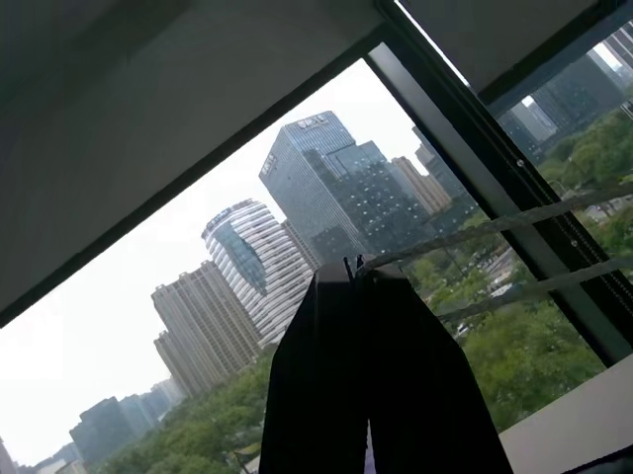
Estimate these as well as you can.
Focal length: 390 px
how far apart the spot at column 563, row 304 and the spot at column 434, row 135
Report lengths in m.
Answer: 0.565 m.
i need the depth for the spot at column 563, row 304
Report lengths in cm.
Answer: 102.3 cm.
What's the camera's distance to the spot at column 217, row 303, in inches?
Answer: 41.6 in.
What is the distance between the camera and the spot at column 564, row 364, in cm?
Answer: 100.2 cm.
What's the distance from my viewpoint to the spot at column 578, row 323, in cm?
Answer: 101.1 cm.
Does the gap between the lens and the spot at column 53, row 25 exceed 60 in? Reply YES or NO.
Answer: NO.
